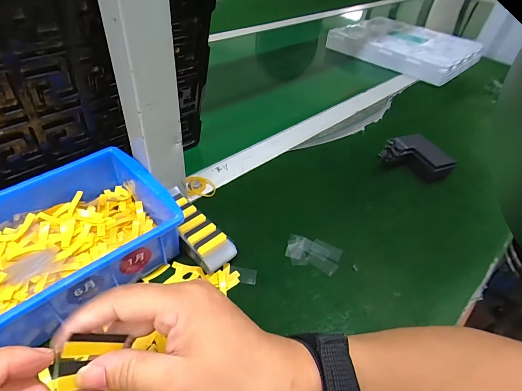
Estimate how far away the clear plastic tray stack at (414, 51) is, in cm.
82.3
